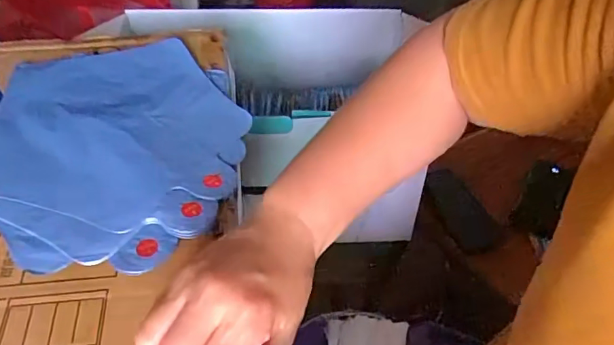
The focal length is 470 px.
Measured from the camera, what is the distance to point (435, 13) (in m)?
2.342

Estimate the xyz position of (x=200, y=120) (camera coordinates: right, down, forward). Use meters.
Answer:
(-0.099, -0.048, 0.425)

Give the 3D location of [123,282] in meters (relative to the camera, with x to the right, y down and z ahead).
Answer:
(-0.128, 0.076, 0.321)

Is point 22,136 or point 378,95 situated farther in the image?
point 22,136

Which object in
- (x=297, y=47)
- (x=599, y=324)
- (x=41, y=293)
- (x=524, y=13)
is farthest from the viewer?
(x=297, y=47)

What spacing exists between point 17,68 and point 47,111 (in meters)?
0.090

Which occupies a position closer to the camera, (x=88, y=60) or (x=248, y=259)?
(x=248, y=259)

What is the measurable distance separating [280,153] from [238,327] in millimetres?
373

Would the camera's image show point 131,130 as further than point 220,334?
Yes

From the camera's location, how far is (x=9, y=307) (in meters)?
0.306

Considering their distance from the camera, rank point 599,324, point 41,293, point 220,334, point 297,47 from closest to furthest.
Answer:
point 599,324 < point 220,334 < point 41,293 < point 297,47

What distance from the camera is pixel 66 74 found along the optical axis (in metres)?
0.464

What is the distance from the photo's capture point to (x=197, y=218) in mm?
348

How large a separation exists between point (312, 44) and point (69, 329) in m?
0.613

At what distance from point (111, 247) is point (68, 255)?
0.100 feet

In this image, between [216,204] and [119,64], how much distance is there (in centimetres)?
21.8

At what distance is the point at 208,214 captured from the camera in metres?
0.351

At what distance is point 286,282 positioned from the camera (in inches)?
10.31

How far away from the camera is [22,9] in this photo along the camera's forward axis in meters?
1.020

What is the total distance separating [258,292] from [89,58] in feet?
1.169

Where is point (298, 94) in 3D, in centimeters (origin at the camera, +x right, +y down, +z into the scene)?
(-1.6, -13.5, 80.7)

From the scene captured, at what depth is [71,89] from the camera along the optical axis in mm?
446

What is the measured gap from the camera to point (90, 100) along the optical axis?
0.438m
